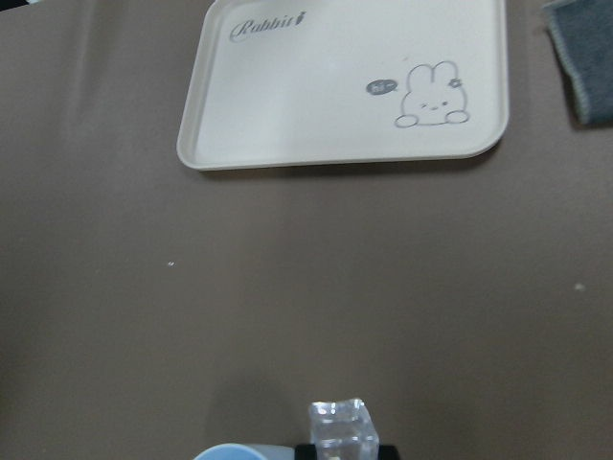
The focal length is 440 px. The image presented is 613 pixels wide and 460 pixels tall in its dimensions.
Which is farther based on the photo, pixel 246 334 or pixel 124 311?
pixel 124 311

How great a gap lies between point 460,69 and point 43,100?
0.51 metres

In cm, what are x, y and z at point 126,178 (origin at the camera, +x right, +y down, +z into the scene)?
(-19.4, -5.4, 47.6)

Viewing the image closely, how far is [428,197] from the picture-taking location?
0.35 metres

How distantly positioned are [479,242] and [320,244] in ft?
0.41

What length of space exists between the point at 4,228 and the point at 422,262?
48.0cm

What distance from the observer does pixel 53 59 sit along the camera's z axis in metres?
0.59

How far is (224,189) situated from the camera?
427 millimetres

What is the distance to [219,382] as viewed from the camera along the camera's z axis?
1.199ft

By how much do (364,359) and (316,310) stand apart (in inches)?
2.12

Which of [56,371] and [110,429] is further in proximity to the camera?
[56,371]

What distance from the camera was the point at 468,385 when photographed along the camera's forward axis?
0.30 metres

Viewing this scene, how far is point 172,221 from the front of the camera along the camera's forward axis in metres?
0.44

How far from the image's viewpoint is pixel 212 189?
0.43 meters

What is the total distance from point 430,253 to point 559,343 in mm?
104

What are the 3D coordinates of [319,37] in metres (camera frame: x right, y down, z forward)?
(0.012, -0.192, 0.445)

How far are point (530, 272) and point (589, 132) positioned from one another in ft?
0.38

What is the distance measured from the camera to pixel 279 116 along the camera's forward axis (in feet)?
1.41

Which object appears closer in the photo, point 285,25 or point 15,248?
point 285,25

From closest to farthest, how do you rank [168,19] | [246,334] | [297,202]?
[246,334], [297,202], [168,19]

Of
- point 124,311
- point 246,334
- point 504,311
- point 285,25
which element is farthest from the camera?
point 285,25

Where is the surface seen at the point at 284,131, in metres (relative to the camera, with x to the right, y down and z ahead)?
(-0.022, -0.093, 0.423)

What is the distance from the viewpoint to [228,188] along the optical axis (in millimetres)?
426
